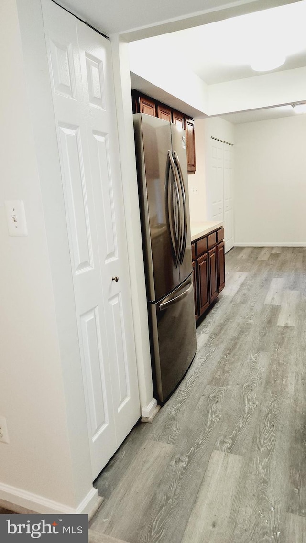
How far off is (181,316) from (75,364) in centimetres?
119

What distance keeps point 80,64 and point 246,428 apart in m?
2.04

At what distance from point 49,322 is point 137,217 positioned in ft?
2.91

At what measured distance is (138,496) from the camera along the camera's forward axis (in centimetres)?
168

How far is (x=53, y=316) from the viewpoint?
1390 millimetres

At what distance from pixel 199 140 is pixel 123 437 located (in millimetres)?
4453

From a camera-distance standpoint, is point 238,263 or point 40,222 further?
point 238,263

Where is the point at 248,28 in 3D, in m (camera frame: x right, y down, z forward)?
(0.73, -1.87, 2.82)

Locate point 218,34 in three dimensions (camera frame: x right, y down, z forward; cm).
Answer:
(51, -186, 289)

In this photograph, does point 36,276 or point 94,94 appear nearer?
point 36,276

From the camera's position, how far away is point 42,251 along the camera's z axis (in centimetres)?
135

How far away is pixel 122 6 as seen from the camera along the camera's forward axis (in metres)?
1.52

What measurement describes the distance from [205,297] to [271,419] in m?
1.66

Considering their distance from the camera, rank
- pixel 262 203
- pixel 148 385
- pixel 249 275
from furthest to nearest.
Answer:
pixel 262 203
pixel 249 275
pixel 148 385

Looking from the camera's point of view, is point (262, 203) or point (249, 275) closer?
point (249, 275)

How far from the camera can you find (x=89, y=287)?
5.38ft

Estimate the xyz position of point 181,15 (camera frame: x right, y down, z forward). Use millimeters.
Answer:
(131, -1161, 1665)

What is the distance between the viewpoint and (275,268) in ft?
18.5

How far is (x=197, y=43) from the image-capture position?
301 centimetres

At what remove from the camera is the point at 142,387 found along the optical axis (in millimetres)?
2203

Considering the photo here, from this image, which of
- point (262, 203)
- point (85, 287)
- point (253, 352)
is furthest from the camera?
point (262, 203)

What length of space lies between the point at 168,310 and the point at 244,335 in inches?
50.1

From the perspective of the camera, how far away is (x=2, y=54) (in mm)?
1246
